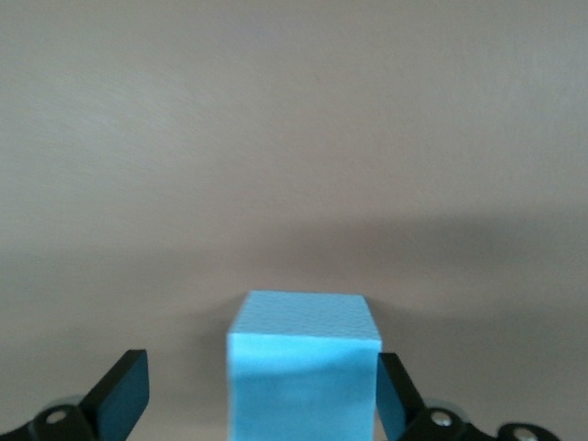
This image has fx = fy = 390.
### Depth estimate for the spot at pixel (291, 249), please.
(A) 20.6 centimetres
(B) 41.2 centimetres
(A) 20.6 centimetres

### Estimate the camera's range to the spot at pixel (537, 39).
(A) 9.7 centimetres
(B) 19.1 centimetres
(B) 19.1 centimetres

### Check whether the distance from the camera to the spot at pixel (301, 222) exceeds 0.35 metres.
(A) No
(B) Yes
(A) No

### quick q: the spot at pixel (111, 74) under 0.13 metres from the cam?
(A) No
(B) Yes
(A) No

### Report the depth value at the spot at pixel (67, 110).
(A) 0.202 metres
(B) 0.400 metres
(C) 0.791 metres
(A) 0.202 metres

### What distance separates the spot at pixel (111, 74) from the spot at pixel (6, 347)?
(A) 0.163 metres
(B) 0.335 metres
(A) 0.163 metres

